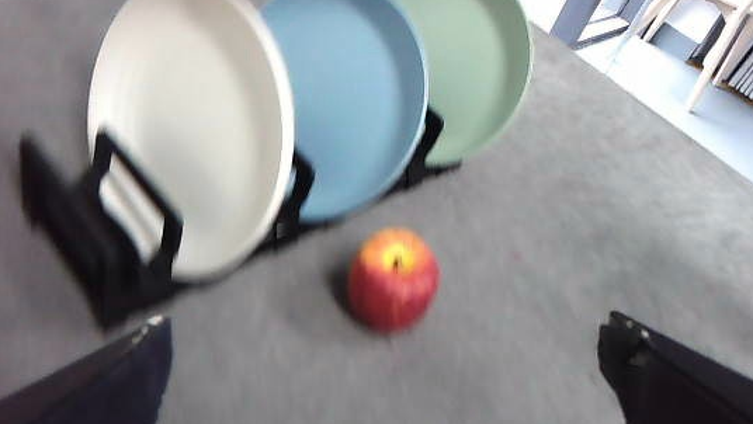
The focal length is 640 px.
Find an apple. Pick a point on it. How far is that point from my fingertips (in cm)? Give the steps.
Where the fingertips would meet: pixel (389, 336), depth ≈ 13.3 cm
Apple: pixel (394, 275), depth ≈ 46.7 cm
Forward = object depth - fingertip depth = 46.7 - 13.3 = 33.4 cm
Right of the fingertips ≈ 0.3 cm
Down from the fingertips ≈ 2.4 cm
Distance = √(forward² + right² + down²) = √(33.4² + 0.3² + 2.4²) = 33.5 cm
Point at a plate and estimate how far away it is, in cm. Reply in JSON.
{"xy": [190, 93], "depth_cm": 48.4}
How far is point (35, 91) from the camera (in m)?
0.587
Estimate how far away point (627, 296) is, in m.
0.625
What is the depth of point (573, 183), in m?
0.737
